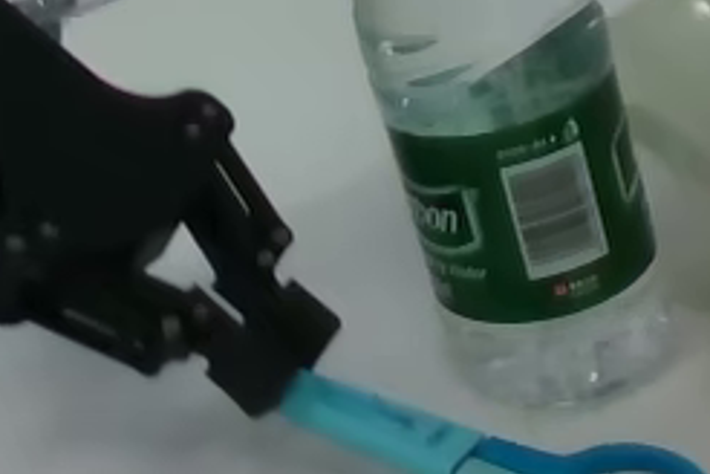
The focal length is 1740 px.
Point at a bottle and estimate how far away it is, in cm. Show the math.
Pixel: (480, 21)
Opposite edges: (370, 83), (605, 24)
Size in pixels = √((605 - 370)² + (83 - 24)²) = 242 px
True size ≈ 5.8 cm
Depth = focal length · true size / size in pixels = 1740 · 5.8 / 242 = 41.7 cm
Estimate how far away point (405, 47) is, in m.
0.411
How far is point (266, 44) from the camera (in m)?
0.777
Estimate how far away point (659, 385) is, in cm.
44.6
